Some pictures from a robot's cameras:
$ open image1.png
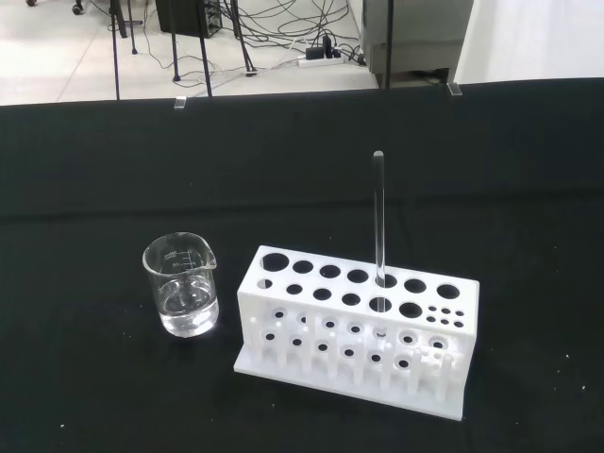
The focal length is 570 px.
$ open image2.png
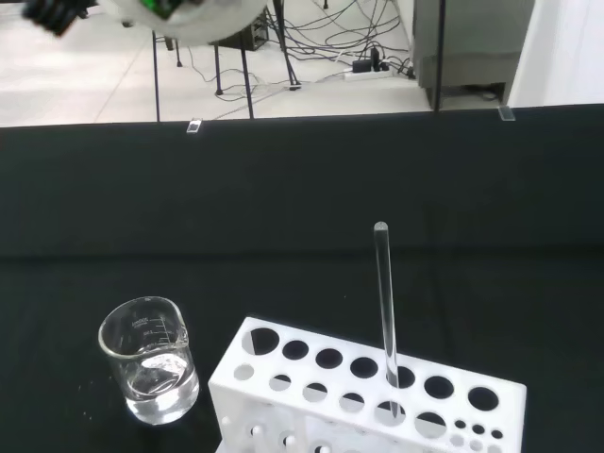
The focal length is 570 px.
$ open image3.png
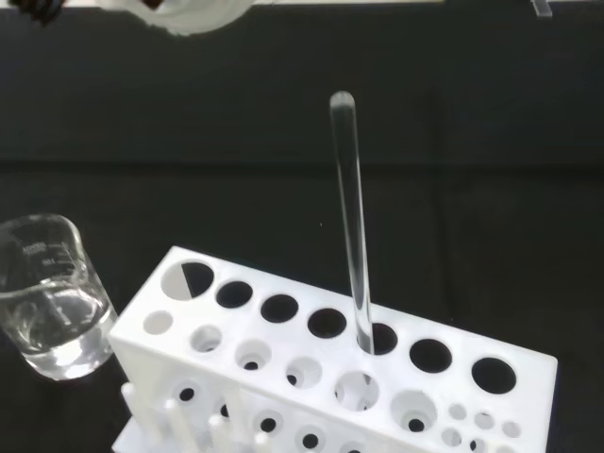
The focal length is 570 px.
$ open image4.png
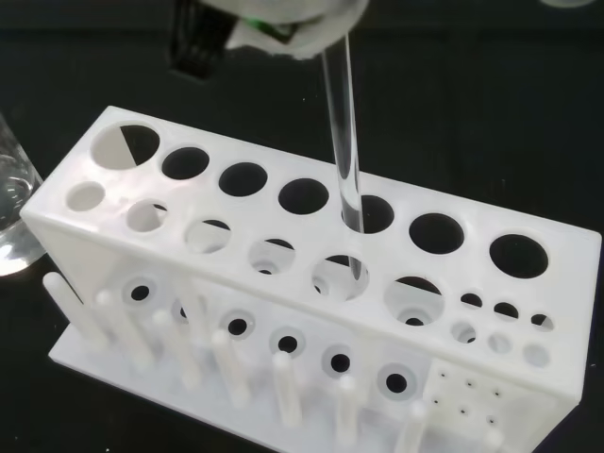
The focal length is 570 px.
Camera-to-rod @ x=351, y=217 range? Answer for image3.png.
8.8 inches

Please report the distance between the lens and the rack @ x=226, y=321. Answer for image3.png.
12.5 inches

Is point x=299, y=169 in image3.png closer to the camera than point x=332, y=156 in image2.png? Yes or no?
yes

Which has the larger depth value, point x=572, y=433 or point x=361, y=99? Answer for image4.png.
point x=361, y=99

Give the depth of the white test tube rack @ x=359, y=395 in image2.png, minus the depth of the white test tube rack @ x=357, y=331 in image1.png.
-3.9 inches

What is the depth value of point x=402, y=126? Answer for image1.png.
37.9 inches

